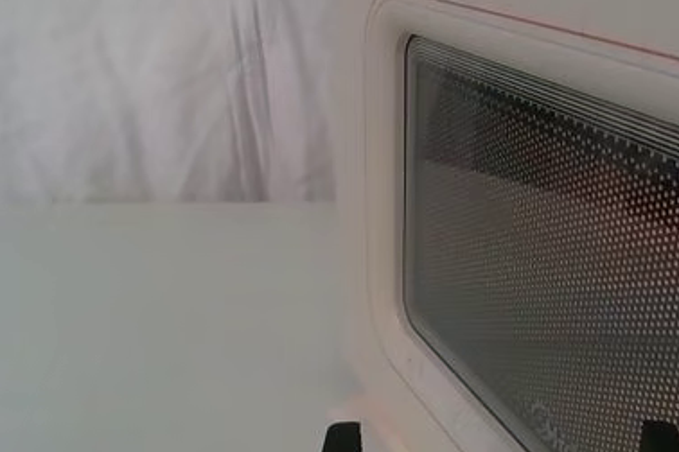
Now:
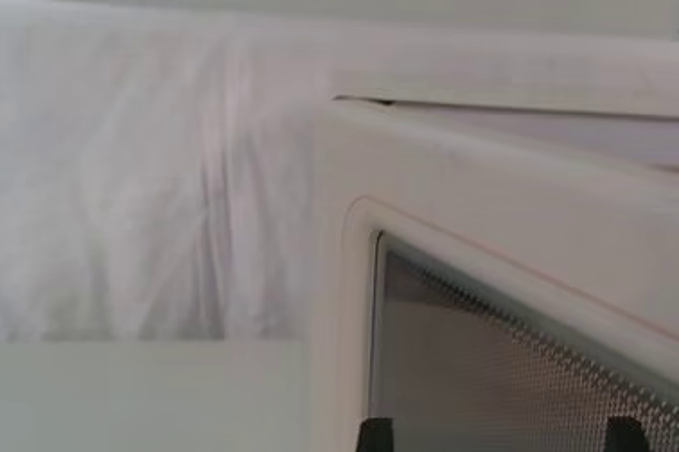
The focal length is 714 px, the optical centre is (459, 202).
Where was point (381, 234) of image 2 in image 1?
[411, 39]
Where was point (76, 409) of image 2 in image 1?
[106, 269]
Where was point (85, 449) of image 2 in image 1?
[112, 308]
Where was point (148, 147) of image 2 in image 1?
out of view
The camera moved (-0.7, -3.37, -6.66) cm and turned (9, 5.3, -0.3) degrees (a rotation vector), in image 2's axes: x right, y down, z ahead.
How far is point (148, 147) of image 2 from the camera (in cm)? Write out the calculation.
In image 1: out of view, so can't triangulate
Estimated depth ≈ 67.0 cm
